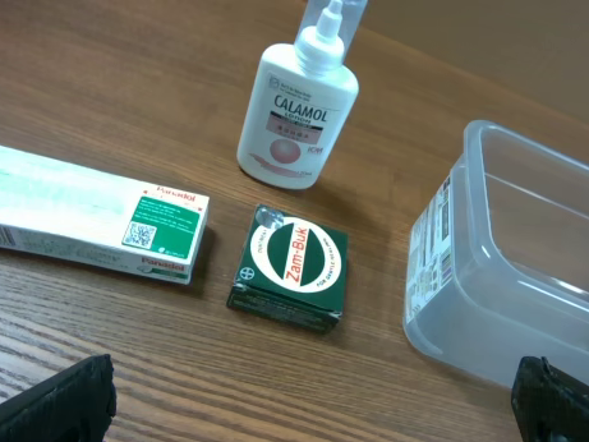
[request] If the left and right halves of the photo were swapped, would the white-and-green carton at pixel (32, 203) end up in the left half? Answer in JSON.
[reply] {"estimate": "no"}
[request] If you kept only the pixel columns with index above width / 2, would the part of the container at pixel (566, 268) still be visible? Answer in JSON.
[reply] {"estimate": "yes"}
